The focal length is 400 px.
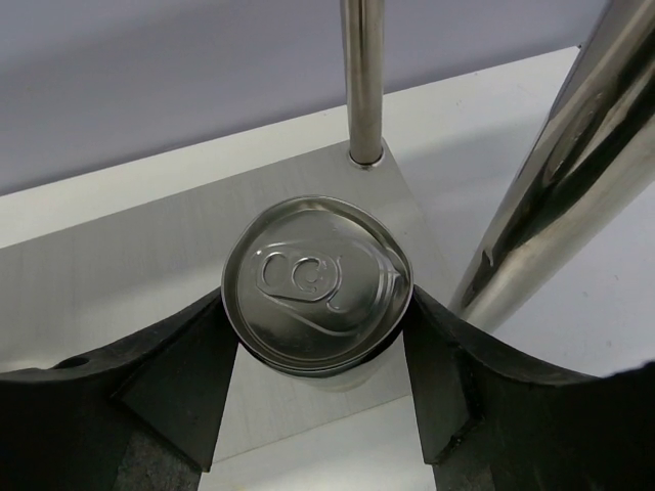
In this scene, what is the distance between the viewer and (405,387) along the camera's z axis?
23.9cm

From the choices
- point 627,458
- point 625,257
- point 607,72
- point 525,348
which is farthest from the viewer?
point 625,257

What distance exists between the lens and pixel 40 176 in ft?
1.342

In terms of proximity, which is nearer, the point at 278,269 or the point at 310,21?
the point at 278,269

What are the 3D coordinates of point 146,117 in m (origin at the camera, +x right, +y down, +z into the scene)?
(-0.181, -0.121, 0.383)

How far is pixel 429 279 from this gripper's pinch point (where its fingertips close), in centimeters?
13.6

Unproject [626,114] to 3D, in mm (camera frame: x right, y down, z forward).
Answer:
(50, -22, 69)

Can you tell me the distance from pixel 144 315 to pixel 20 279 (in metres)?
0.103

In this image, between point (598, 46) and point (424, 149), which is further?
point (424, 149)

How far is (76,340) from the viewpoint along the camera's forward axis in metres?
0.265

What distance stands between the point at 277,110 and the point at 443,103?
0.173 metres

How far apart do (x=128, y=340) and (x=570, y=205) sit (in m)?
0.106

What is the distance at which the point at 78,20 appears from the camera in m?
0.296

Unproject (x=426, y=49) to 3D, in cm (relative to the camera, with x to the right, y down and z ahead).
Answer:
(9.1, -19.6, 40.3)

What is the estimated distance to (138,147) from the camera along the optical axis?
16.19 inches

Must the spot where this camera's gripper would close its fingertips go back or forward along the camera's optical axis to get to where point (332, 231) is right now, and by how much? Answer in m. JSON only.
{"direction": "back", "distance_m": 0.023}

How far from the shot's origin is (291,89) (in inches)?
15.78

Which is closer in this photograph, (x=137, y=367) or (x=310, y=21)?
(x=137, y=367)

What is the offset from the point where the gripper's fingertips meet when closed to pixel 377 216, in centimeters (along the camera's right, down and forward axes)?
(3.5, -3.8, 14.2)

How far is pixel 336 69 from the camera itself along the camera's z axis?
1.298ft

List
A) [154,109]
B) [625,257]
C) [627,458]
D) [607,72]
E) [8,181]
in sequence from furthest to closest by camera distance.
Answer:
1. [8,181]
2. [154,109]
3. [625,257]
4. [607,72]
5. [627,458]

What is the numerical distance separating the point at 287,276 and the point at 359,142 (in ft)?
0.633

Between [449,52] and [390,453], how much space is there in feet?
1.243

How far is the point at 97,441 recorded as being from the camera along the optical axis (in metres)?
0.063

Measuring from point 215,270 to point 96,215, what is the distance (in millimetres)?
182

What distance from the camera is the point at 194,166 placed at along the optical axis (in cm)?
40.0

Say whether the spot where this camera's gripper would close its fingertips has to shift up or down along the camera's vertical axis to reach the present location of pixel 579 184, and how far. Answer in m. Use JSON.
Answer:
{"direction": "up", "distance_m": 0.031}
